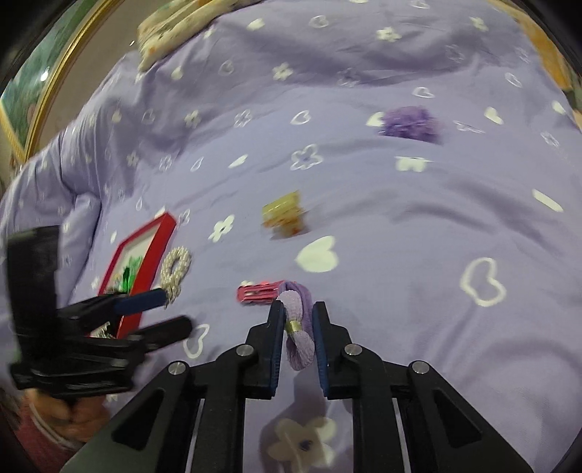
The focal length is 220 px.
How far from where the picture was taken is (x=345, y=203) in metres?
0.21

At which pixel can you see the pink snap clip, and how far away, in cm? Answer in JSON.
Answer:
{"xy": [259, 291], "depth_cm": 18.5}

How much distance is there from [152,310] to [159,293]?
0.09 metres

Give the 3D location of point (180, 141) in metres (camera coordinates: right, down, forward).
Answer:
(-0.293, -0.276, 0.468)

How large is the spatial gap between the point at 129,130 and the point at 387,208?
0.68 metres

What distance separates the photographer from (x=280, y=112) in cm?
39.1

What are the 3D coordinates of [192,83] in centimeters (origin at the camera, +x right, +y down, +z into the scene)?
(-25.8, -41.4, 39.9)

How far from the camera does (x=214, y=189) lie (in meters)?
0.35

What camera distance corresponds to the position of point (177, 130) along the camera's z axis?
453 mm

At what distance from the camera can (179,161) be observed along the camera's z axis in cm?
47.8

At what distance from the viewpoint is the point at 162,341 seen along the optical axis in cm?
11.9

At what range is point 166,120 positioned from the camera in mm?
437

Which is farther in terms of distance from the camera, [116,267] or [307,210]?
[116,267]

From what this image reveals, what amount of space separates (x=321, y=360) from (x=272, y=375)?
2.0cm

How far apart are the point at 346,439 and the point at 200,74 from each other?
0.67 m

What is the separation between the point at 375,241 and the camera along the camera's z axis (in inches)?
6.88

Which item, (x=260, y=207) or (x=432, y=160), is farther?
(x=260, y=207)
